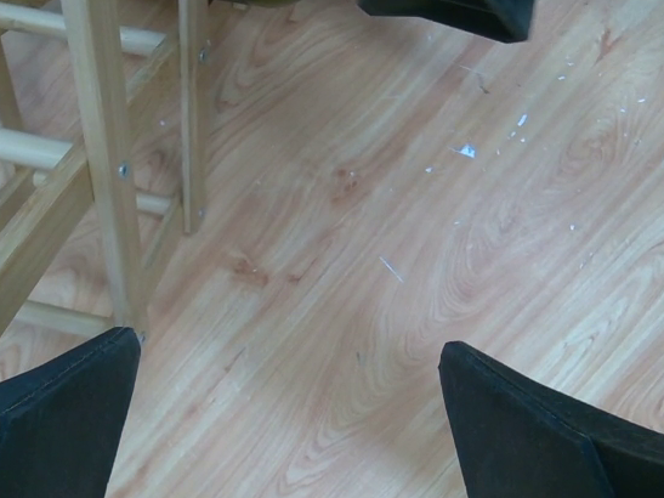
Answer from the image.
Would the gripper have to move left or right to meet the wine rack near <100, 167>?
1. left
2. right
1.
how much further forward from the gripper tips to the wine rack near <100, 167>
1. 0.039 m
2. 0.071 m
2.
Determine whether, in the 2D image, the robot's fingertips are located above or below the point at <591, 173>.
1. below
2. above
1.
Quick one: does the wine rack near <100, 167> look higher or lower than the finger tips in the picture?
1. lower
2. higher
2.
